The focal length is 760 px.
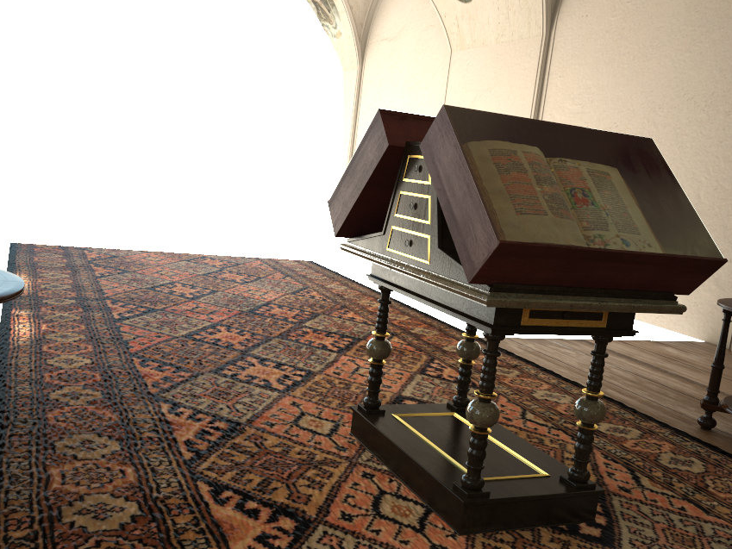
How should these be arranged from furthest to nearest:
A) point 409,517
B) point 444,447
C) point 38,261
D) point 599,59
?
point 599,59 > point 38,261 > point 444,447 > point 409,517

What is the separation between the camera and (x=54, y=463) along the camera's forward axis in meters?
3.79

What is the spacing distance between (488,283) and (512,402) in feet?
9.28

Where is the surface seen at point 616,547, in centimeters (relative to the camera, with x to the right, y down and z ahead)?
(118, 129, 360)

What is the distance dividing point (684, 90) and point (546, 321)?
7.97 meters

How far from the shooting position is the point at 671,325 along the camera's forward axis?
10.2 meters

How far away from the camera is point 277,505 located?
362 cm

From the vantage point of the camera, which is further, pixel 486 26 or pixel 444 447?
pixel 486 26

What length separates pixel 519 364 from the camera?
279 inches

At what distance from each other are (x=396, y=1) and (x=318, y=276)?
9.79 metres

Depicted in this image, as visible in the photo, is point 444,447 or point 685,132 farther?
point 685,132

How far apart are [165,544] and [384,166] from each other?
2.15m

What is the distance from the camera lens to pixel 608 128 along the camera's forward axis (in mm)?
11486

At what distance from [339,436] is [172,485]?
123 cm

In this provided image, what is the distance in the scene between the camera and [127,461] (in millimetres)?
3898

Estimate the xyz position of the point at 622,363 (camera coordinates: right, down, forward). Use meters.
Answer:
(2.61, 0.91, 7.81)

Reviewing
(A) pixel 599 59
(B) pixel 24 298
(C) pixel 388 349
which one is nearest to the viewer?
(C) pixel 388 349

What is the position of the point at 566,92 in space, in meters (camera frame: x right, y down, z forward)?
(3.22, -2.93, 12.42)

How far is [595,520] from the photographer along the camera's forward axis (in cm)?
386

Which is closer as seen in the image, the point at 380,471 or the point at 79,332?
the point at 380,471

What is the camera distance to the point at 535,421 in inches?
213

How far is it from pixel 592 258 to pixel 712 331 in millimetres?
7223

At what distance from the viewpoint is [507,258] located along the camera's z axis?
10.1 feet
